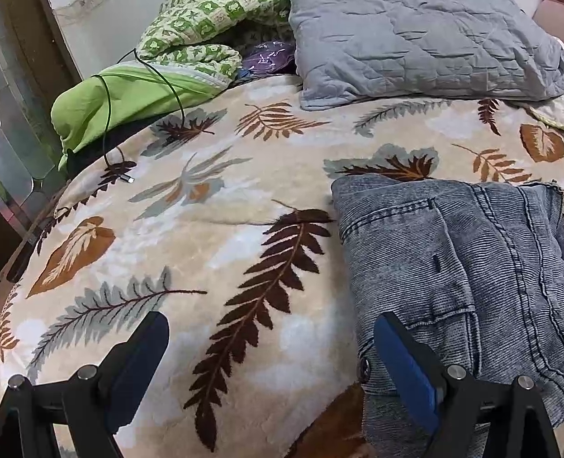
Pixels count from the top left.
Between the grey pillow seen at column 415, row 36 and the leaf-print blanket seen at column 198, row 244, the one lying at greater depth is the grey pillow.
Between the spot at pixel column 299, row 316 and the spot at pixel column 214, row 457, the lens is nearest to the spot at pixel column 214, row 457.
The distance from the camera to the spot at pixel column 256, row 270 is 0.228m.
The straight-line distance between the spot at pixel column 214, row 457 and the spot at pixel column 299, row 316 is 0.117m.
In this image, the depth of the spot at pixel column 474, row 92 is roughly 0.384m.
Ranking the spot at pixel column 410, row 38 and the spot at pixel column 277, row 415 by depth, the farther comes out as the spot at pixel column 410, row 38.
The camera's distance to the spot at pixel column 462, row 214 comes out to 0.151m.
